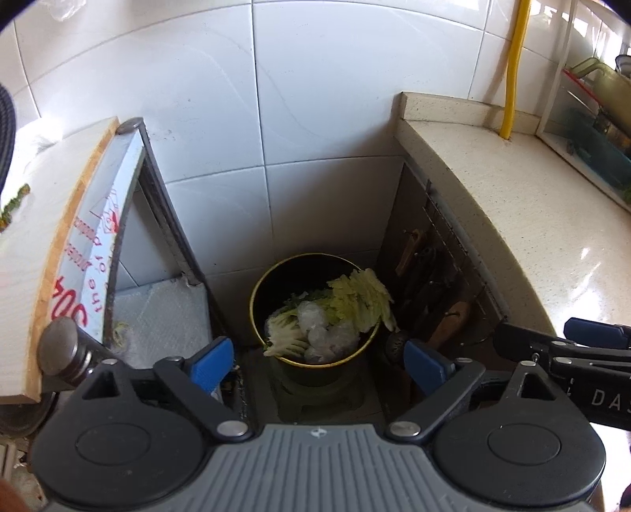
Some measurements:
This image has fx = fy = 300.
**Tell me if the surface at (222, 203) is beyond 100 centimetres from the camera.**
No

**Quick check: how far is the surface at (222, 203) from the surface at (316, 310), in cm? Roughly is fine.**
23 centimetres

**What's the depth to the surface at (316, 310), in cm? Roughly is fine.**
47 centimetres

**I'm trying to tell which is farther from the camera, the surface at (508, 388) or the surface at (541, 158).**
The surface at (541, 158)

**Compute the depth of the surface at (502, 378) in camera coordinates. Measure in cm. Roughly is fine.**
8 centimetres

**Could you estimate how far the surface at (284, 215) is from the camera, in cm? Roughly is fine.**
51 centimetres

